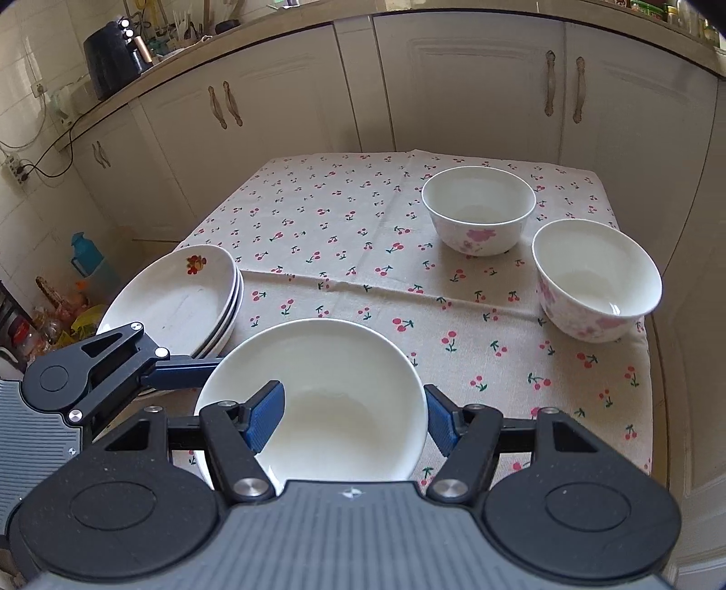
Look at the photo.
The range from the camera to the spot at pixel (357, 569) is 1.5 inches.
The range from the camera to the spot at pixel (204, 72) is 26.8 inches.
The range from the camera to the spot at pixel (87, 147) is 41.6 inches.
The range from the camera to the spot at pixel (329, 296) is 12.0 inches.
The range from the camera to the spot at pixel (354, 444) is 5.8 inches.
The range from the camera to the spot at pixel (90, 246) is 50.5 inches.
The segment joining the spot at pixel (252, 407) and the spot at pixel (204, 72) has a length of 37.9 inches.
